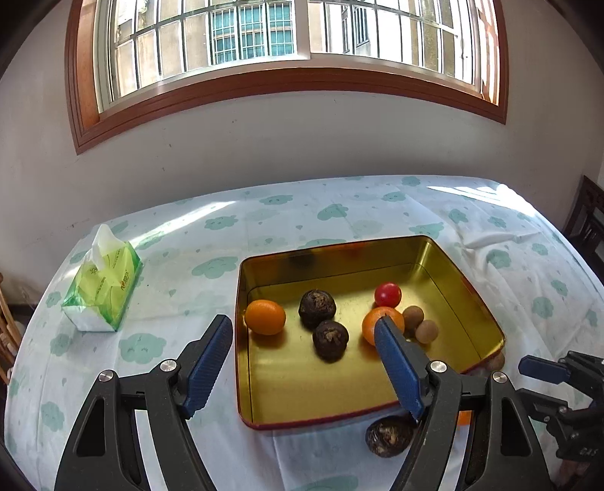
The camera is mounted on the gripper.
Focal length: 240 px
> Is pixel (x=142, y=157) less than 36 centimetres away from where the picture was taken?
No
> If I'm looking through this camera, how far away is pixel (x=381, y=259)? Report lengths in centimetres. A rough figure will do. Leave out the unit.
29
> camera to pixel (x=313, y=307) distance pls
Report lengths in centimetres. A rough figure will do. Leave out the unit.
23
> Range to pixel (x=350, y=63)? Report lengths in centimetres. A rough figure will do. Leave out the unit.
53
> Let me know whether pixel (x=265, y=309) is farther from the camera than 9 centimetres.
Yes
